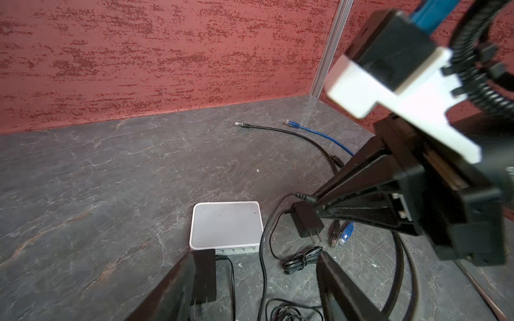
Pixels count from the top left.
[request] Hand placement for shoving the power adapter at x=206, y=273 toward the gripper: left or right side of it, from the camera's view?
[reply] left
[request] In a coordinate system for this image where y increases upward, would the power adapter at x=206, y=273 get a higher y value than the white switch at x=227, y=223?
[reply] no
